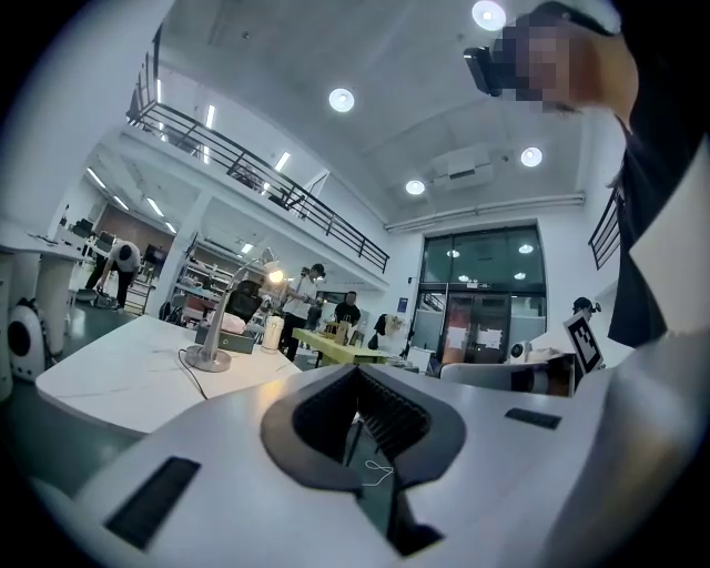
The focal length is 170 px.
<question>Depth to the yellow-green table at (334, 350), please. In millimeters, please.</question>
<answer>Approx. 1613 millimeters</answer>
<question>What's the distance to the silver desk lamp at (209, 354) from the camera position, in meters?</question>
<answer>Approx. 0.40 meters</answer>
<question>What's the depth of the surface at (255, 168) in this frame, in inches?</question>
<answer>Approx. 109 inches</answer>
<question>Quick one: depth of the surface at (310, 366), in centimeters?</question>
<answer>Approx. 289 centimeters</answer>
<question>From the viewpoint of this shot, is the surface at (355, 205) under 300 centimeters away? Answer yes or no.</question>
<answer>No</answer>
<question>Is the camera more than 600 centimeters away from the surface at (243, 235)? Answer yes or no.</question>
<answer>No</answer>
